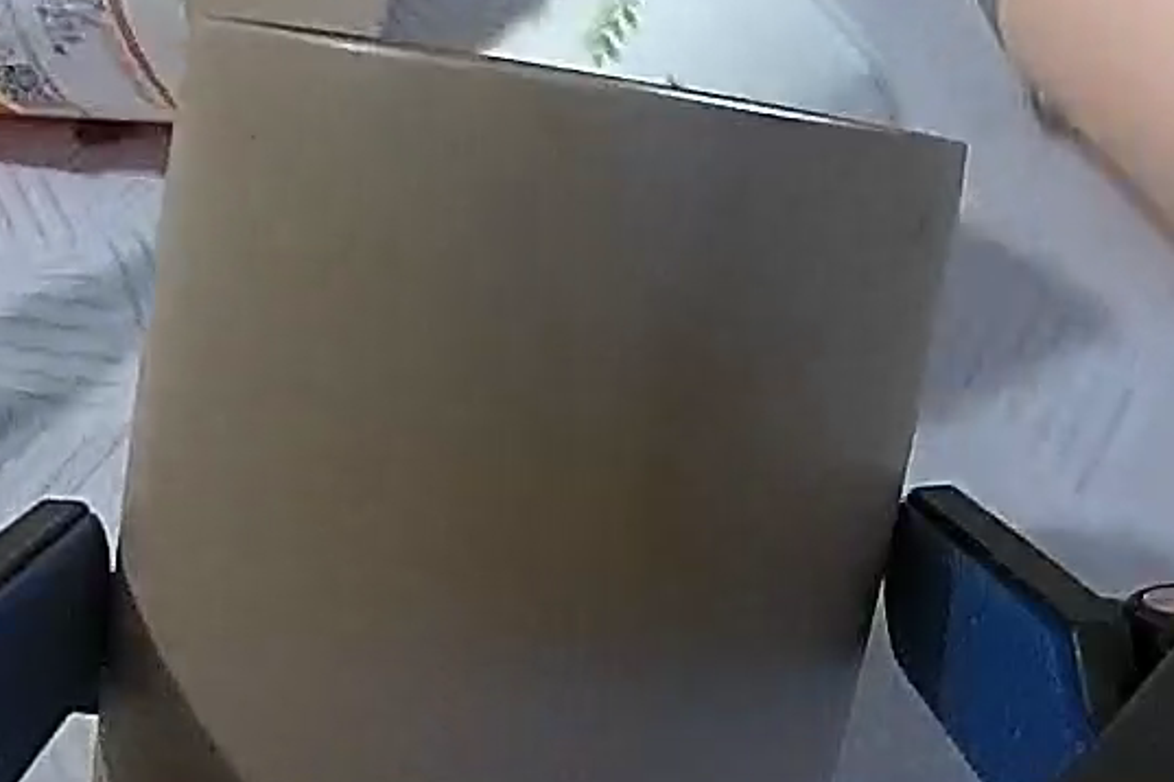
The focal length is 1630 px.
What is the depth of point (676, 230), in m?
0.111
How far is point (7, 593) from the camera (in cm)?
11.1
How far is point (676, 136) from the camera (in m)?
0.110
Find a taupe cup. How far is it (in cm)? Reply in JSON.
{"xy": [523, 381], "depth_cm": 11.1}
